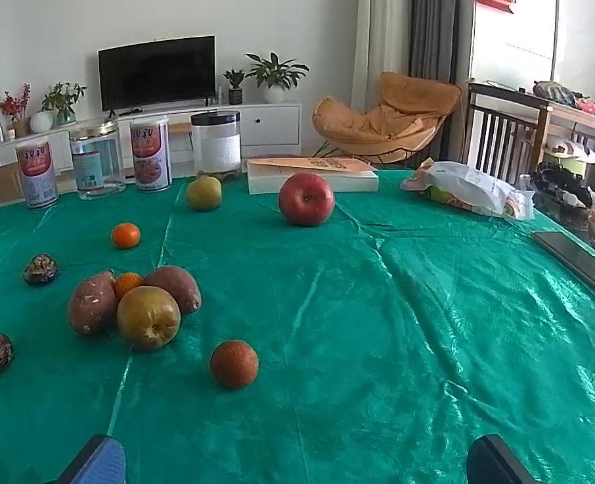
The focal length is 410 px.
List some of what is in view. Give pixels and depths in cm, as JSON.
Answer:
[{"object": "red apple", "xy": [306, 199], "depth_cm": 48.9}, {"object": "lone orange fruit", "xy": [234, 363], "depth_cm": 25.0}, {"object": "green tablecloth", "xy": [354, 329], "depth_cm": 31.9}, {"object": "brown pear", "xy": [148, 317], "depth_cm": 27.4}]

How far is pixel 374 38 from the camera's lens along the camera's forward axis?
264.1cm

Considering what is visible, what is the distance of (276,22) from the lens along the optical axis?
276.0 cm

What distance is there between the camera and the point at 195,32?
105.85 inches

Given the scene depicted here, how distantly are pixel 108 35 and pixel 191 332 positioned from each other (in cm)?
309.8

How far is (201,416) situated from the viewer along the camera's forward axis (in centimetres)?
23.2

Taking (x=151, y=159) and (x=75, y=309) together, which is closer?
(x=75, y=309)

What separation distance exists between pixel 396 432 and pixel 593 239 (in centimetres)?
72.6

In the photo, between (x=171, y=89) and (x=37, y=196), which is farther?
(x=171, y=89)

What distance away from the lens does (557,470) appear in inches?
7.37

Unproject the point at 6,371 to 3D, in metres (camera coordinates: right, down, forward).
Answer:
(-0.239, 0.093, 0.255)

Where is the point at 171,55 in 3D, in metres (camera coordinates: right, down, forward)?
(-0.908, -1.426, 2.700)

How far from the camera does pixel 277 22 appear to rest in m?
2.76

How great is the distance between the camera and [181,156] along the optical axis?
111.29 inches

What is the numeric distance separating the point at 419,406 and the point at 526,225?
452mm

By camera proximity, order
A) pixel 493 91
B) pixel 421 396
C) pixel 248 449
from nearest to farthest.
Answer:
pixel 248 449, pixel 421 396, pixel 493 91

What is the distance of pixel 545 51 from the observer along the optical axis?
229.4 cm

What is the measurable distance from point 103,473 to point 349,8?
3.34 m
